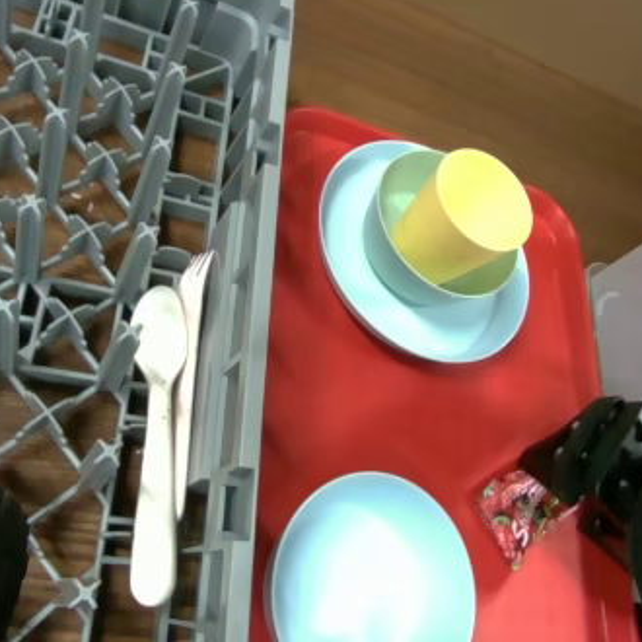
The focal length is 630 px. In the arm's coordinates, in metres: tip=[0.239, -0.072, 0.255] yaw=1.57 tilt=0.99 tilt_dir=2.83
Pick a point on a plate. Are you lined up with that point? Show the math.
Plate: pixel (458, 331)
Going straight down, the gripper lands at: (101, 576)
Gap right in the picture ≈ 0.229 m
Gap up in the picture ≈ 0.173 m
Picture right, in the arm's axes = (cos(yaw), sin(yaw)) = (cos(1.57), sin(1.57)) = (0.001, 1.000)
Picture up, in the arm's axes = (-sin(yaw), cos(yaw)) = (-1.000, 0.001)
Move = gap right × picture right + gap up × picture up = 0.229 × (0.001, 1.000) + 0.173 × (-1.000, 0.001) = (-0.173, 0.229) m
New position = tip + move = (0.239, -0.072) + (-0.173, 0.229) = (0.066, 0.157) m
Length of the move = √((-0.173)² + 0.229²) = 0.287 m
Lined up (within 0.02 m)? 0.287 ≥ 0.02, so no
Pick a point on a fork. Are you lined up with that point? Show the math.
Fork: pixel (191, 288)
Going straight down, the gripper lands at: (101, 576)
Gap right in the picture ≈ 0.023 m
Gap up in the picture ≈ 0.149 m
Picture right, in the arm's axes = (cos(yaw), sin(yaw)) = (cos(1.57), sin(1.57)) = (0.001, 1.000)
Picture up, in the arm's axes = (-sin(yaw), cos(yaw)) = (-1.000, 0.001)
Move = gap right × picture right + gap up × picture up = 0.023 × (0.001, 1.000) + 0.149 × (-1.000, 0.001) = (-0.149, 0.023) m
New position = tip + move = (0.239, -0.072) + (-0.149, 0.023) = (0.090, -0.049) m
Length of the move = √((-0.149)² + 0.023²) = 0.151 m
Lined up (within 0.02 m)? 0.151 ≥ 0.02, so no
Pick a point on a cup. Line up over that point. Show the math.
Cup: pixel (467, 220)
Going straight down, the gripper lands at: (101, 576)
Gap right in the picture ≈ 0.180 m
Gap up in the picture ≈ 0.207 m
Picture right, in the arm's axes = (cos(yaw), sin(yaw)) = (cos(1.57), sin(1.57)) = (0.001, 1.000)
Picture up, in the arm's axes = (-sin(yaw), cos(yaw)) = (-1.000, 0.001)
Move = gap right × picture right + gap up × picture up = 0.180 × (0.001, 1.000) + 0.207 × (-1.000, 0.001) = (-0.207, 0.180) m
New position = tip + move = (0.239, -0.072) + (-0.207, 0.180) = (0.032, 0.108) m
Length of the move = √((-0.207)² + 0.180²) = 0.274 m
Lined up before the move (within 0.02 m)? 0.274 ≥ 0.02, so no
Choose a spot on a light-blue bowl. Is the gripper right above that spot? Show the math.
Light-blue bowl: pixel (372, 574)
Going straight down, the gripper lands at: (101, 576)
Gap right in the picture ≈ 0.149 m
Gap up in the picture ≈ 0.004 m
Picture right, in the arm's axes = (cos(yaw), sin(yaw)) = (cos(1.57), sin(1.57)) = (0.001, 1.000)
Picture up, in the arm's axes = (-sin(yaw), cos(yaw)) = (-1.000, 0.001)
Move = gap right × picture right + gap up × picture up = 0.149 × (0.001, 1.000) + 0.004 × (-1.000, 0.001) = (-0.004, 0.149) m
New position = tip + move = (0.239, -0.072) + (-0.004, 0.149) = (0.235, 0.077) m
Length of the move = √((-0.004)² + 0.149²) = 0.149 m
Lined up (within 0.02 m)? 0.149 ≥ 0.02, so no
